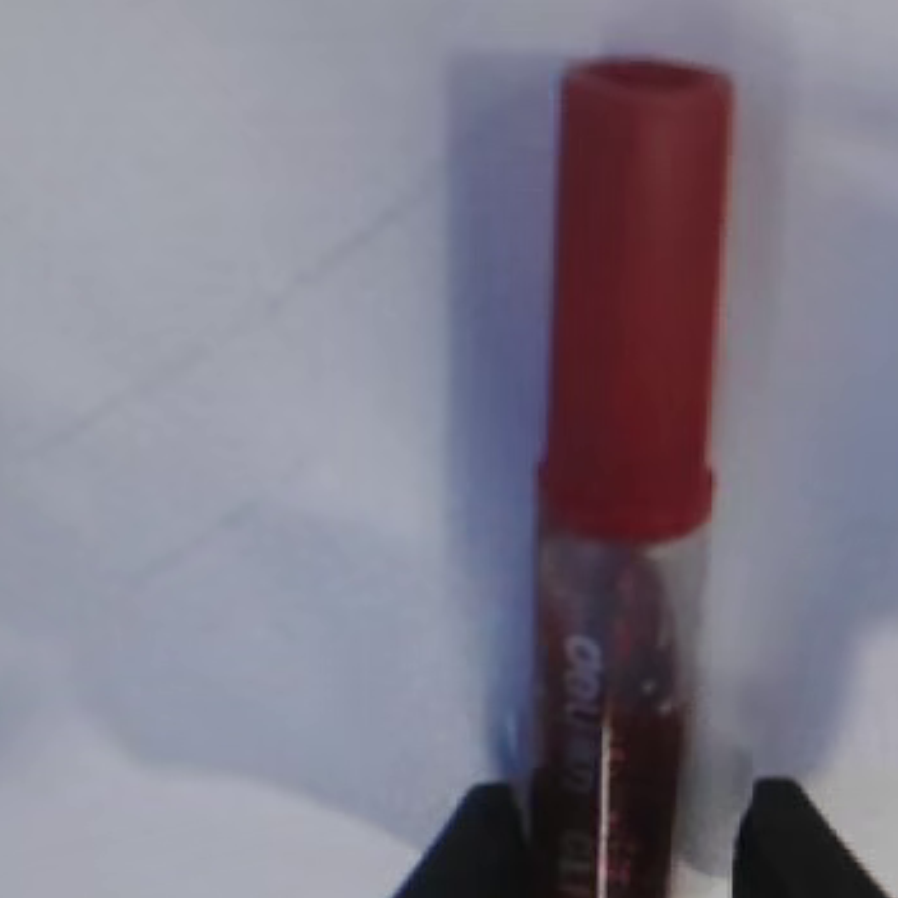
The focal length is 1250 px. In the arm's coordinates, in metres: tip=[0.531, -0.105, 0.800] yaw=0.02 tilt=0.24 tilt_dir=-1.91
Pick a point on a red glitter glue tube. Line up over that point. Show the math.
Red glitter glue tube: pixel (618, 633)
Where the gripper would land: (623, 820)
Offset right in the image ~ 0.000 m
Offset up in the image ~ 0.027 m
Image right, in the arm's axes = (cos(yaw), sin(yaw)) = (cos(0.02), sin(0.02)) = (1.000, 0.020)
Image up, in the arm's axes = (-sin(yaw), cos(yaw)) = (-0.020, 1.000)
Move = offset right * image right + offset up * image up = 0.000 * (1.000, 0.020) + 0.027 * (-0.020, 1.000) = (-0.001, 0.027) m
Target = tip + move = (0.531, -0.105) + (-0.001, 0.027) = (0.530, -0.078) m
Distance to move = sqrt((-0.001)**2 + 0.027**2) = 0.027 m
Already lined up (within 0.02 m)? 0.027 >= 0.02, so no
